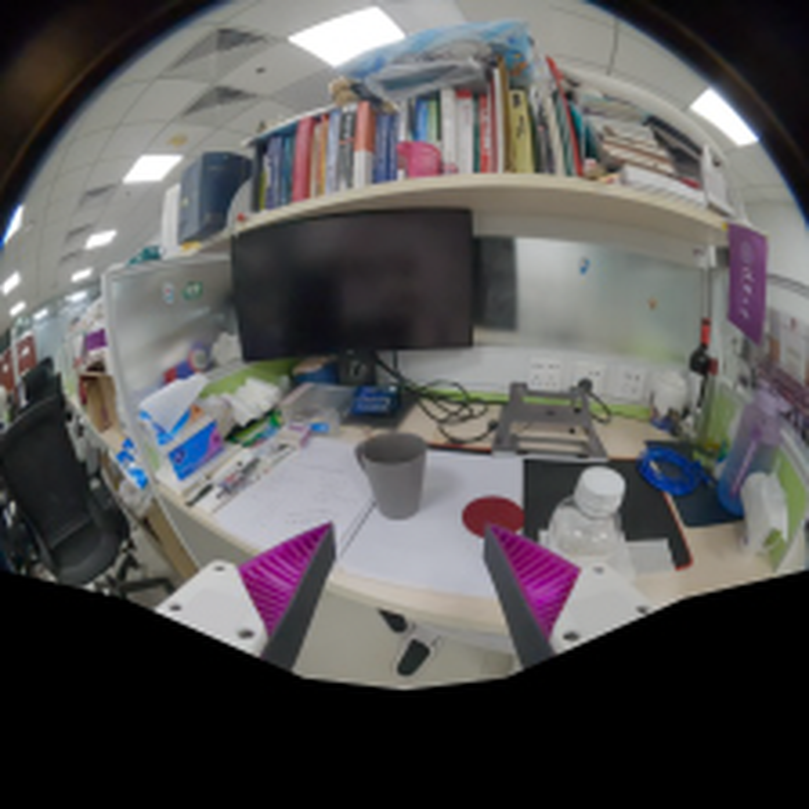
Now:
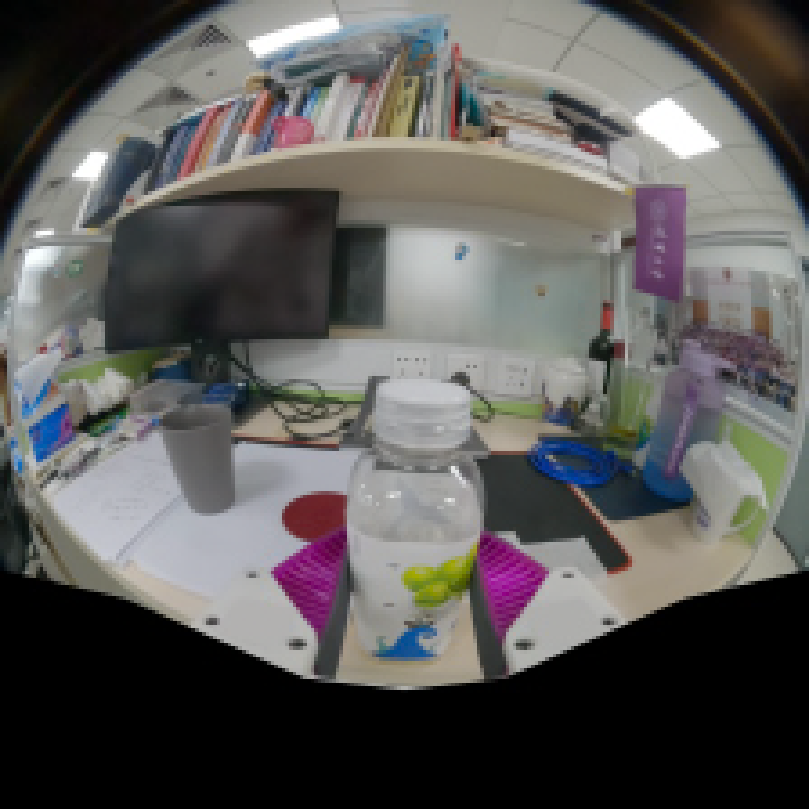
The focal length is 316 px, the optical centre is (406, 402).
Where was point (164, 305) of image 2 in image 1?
[308, 319]
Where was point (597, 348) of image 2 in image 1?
[697, 361]
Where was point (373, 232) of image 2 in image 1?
[502, 243]
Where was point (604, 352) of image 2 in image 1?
[702, 365]
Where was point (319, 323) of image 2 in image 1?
[465, 335]
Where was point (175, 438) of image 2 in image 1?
[386, 471]
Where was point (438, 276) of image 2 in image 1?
[566, 288]
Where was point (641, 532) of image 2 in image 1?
[704, 539]
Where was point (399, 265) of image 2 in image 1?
[530, 277]
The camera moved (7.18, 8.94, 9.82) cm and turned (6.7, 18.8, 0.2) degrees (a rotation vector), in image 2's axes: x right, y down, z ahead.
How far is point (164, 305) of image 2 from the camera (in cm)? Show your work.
Match in image 1: (308, 319)
Lens distortion: too large to triangulate
Depth: about 48.2 cm
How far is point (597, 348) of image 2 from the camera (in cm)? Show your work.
Match in image 1: (697, 361)
Lens distortion: too large to triangulate
Depth: about 59.5 cm
